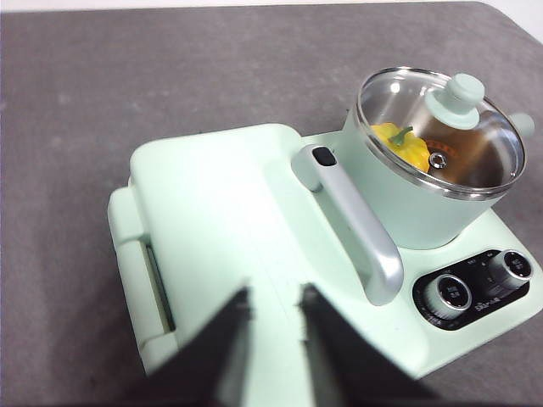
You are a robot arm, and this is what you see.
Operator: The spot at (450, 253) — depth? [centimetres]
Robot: About 37.3 cm
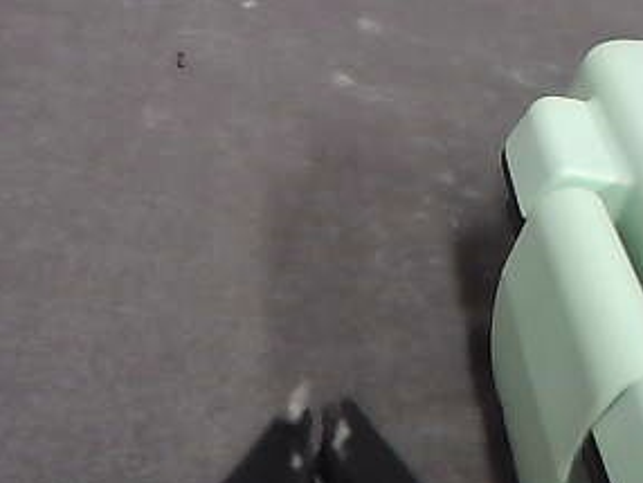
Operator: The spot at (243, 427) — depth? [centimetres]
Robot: About 28.5 cm
